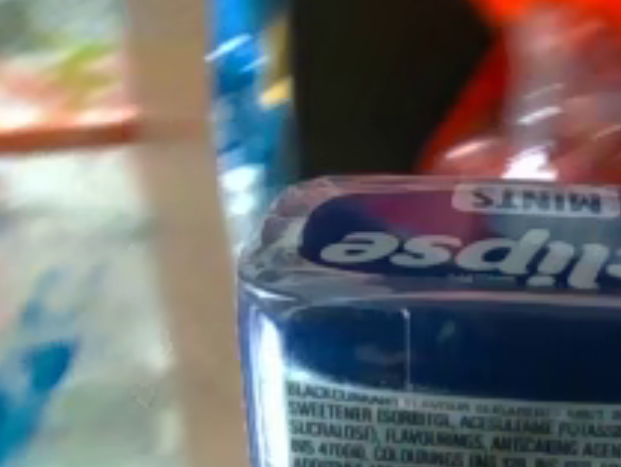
<question>Quick one: depth of the spot at pixel (289, 287)? Spell it out.</question>
<answer>seven centimetres</answer>
<question>Depth order question: does the spot at pixel (114, 346) come after the spot at pixel (384, 260) going away from the camera? (Y/N)</question>
<answer>Y</answer>
<question>How far is the spot at pixel (295, 49) from me, looking through this camera? Spell it out.</question>
<answer>twenty centimetres</answer>
<question>Report the depth value at the spot at pixel (144, 447). Spell it out.</question>
<answer>one hundred seven centimetres</answer>
<question>whats closer to the camera the spot at pixel (90, 456) or the spot at pixel (545, 304)</question>
<answer>the spot at pixel (545, 304)</answer>
<question>What is the distance between the spot at pixel (289, 287) and the spot at pixel (295, 49), measured point to point? Spell it out.</question>
<answer>fourteen centimetres</answer>
